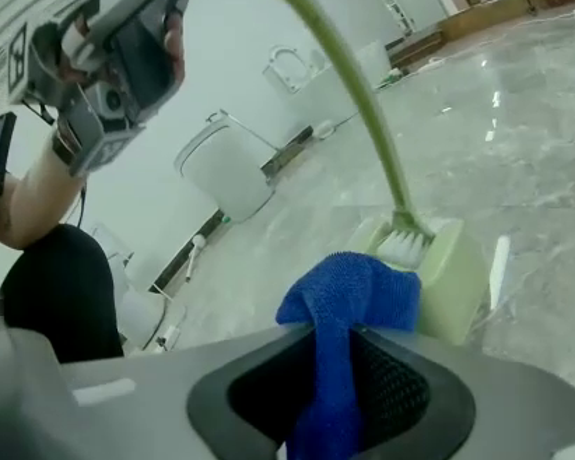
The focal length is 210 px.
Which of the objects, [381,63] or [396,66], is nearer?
[381,63]

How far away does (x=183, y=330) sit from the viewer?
2.234ft

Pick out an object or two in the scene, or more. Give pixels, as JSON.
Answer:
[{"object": "pale green block", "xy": [462, 283]}]

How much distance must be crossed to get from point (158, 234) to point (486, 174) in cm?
195.9

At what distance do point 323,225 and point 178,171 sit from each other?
3.090 feet

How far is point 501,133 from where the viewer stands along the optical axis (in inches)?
9.59

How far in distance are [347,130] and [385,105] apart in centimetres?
25.7

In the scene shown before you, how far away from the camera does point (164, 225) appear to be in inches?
65.50

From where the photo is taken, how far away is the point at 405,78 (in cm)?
120.8

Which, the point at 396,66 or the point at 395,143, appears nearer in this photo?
the point at 395,143

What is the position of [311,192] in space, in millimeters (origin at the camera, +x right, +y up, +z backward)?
(82, 134, -739)

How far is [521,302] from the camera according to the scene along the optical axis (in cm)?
11.5

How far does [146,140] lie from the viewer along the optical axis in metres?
1.52

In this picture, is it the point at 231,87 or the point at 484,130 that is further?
the point at 231,87

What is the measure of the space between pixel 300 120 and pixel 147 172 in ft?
4.83

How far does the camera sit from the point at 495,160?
227 mm

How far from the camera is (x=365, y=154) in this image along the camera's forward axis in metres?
0.64

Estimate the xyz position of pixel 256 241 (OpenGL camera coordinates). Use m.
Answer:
(-0.111, -0.040, -0.773)
